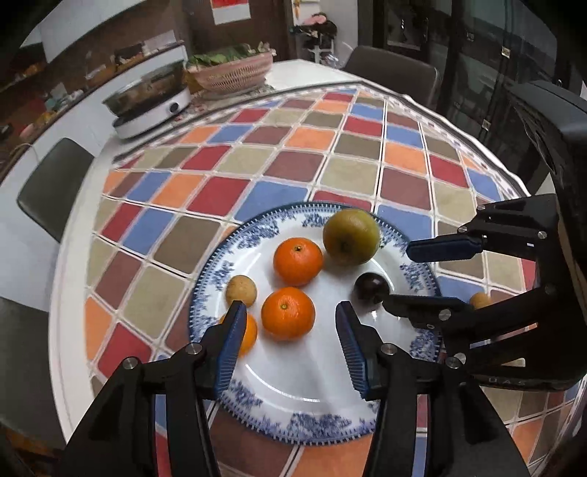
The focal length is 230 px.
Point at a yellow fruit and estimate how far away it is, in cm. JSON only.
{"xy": [351, 232], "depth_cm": 16.9}
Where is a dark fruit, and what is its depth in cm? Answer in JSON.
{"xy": [371, 287], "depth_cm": 16.4}
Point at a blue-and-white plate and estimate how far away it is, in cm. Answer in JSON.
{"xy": [292, 391], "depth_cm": 14.5}
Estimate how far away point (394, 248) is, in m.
0.195
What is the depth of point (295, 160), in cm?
29.4
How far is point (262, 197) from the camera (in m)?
0.259
